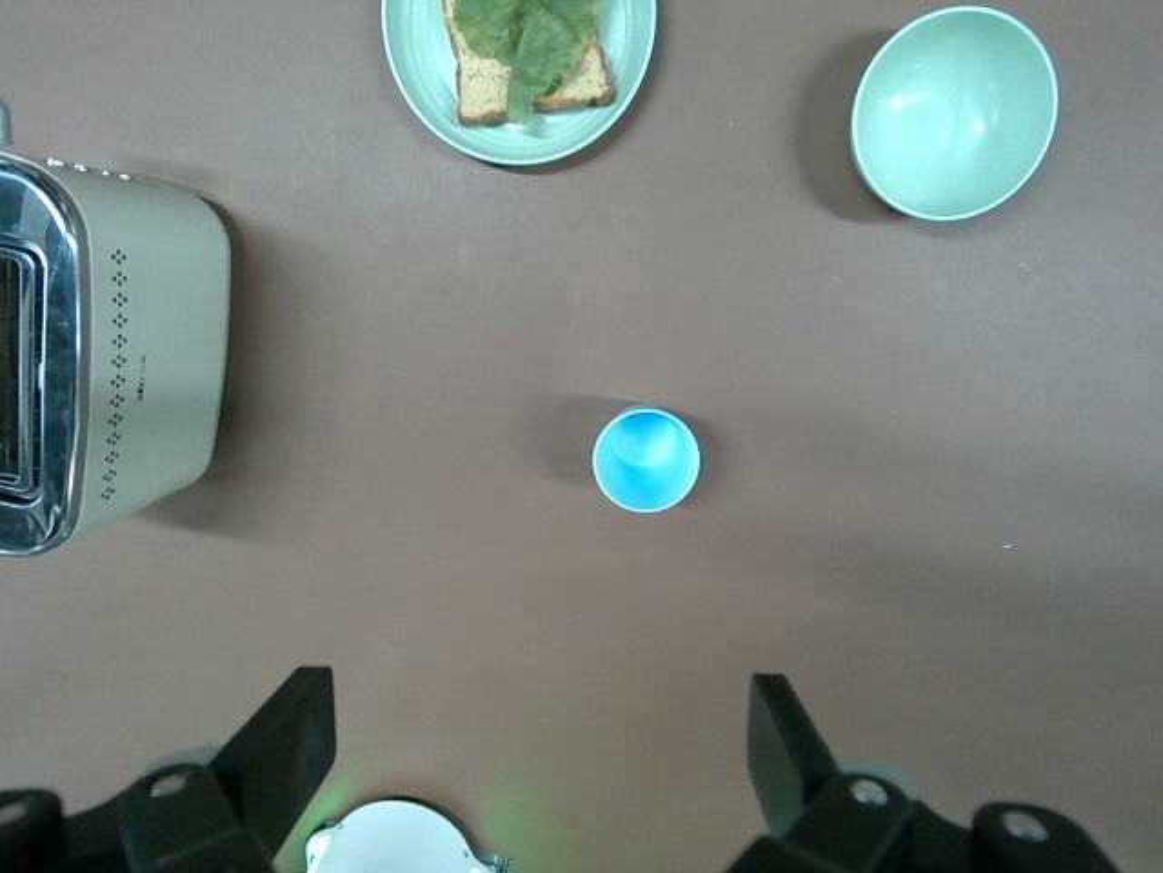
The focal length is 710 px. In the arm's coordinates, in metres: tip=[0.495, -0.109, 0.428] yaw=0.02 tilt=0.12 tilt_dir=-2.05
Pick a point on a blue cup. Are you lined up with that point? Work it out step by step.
Blue cup: pixel (644, 453)
Where the gripper would land: (604, 418)
Gap right in the picture ≈ 0.033 m
Gap up in the picture ≈ -0.029 m
Picture right, in the arm's axes = (cos(yaw), sin(yaw)) = (cos(0.02), sin(0.02)) = (1.000, 0.020)
Picture up, in the arm's axes = (-sin(yaw), cos(yaw)) = (-0.020, 1.000)
Move = gap right * picture right + gap up * picture up = 0.033 * (1.000, 0.020) + (-0.029) * (-0.020, 1.000) = (0.034, -0.028) m
Target = tip + move = (0.495, -0.109) + (0.034, -0.028) = (0.529, -0.137) m
Length of the move = sqrt(0.034^2 + (-0.028)^2) = 0.044 m
Lined up (within 0.02 m)? 0.044 >= 0.02, so no
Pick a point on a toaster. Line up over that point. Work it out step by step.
Toaster: pixel (115, 259)
Where the gripper would land: (604, 418)
Gap right in the picture ≈ -0.297 m
Gap up in the picture ≈ 0.129 m
Picture right, in the arm's axes = (cos(yaw), sin(yaw)) = (cos(0.02), sin(0.02)) = (1.000, 0.020)
Picture up, in the arm's axes = (-sin(yaw), cos(yaw)) = (-0.020, 1.000)
Move = gap right * picture right + gap up * picture up = -0.297 * (1.000, 0.020) + 0.129 * (-0.020, 1.000) = (-0.300, 0.123) m
Target = tip + move = (0.495, -0.109) + (-0.300, 0.123) = (0.195, 0.014) m
Length of the move = sqrt((-0.300)^2 + 0.123^2) = 0.324 m
Lined up before the move (within 0.02 m)? 0.324 >= 0.02, so no
